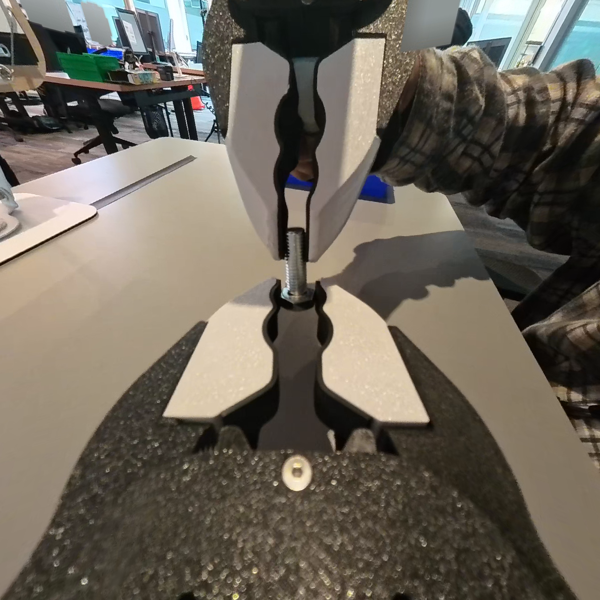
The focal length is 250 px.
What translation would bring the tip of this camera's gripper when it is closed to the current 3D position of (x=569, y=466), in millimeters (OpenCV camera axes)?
(187, 125, 31)

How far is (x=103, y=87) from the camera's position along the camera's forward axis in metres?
1.67

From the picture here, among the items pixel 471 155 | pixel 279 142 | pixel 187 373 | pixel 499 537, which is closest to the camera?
pixel 499 537

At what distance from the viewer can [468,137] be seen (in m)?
0.22

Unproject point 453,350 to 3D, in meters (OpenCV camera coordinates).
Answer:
(0.147, 0.048, 0.241)

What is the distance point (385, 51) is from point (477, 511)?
15.0cm

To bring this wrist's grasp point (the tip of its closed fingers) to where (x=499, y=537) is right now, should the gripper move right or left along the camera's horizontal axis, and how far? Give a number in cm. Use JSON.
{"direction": "right", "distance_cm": 3.4}

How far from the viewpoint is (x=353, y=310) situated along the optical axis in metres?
0.10

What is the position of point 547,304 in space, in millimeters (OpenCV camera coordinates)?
(306, 6, 311)

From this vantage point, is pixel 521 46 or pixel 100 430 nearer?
pixel 100 430

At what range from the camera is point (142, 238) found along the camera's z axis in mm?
341

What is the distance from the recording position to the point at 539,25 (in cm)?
311.3

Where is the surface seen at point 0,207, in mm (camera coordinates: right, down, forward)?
(-425, -131, 358)

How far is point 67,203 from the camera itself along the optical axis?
1.277 feet

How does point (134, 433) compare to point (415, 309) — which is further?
point (415, 309)

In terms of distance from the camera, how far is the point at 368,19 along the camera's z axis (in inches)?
4.08

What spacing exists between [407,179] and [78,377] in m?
0.33

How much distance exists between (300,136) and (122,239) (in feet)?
0.99

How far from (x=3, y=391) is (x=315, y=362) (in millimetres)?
233

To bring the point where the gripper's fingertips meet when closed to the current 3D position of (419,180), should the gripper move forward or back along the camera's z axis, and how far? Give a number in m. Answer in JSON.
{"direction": "forward", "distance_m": 0.108}

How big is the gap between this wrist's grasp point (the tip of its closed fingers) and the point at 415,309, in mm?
186

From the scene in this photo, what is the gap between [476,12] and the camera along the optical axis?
420.8 cm

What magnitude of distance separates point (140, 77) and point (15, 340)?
2.40 metres

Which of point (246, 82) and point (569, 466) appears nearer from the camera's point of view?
point (246, 82)

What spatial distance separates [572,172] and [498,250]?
203.7 centimetres

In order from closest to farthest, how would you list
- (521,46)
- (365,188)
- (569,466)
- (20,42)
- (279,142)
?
(279,142)
(569,466)
(20,42)
(365,188)
(521,46)

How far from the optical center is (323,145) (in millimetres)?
102
